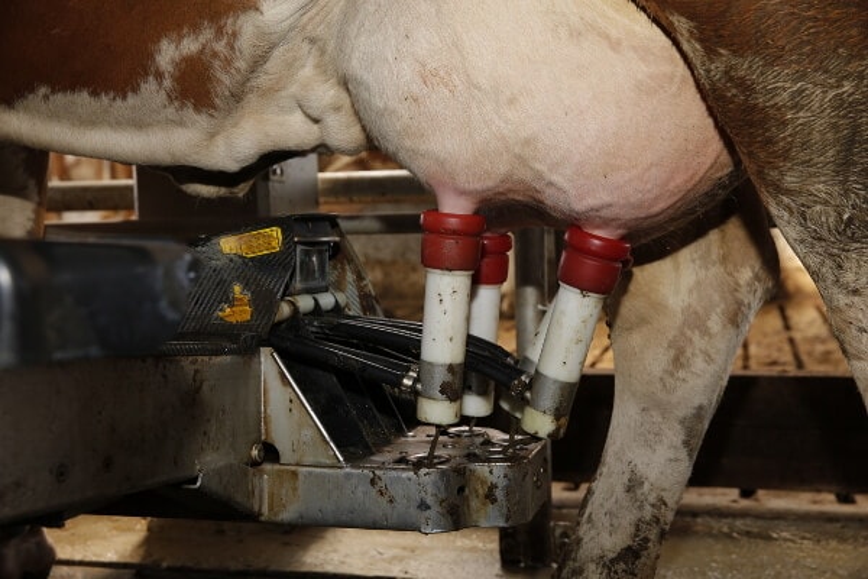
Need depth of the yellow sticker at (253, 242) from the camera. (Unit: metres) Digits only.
1.605
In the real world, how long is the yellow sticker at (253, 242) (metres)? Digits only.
0.060
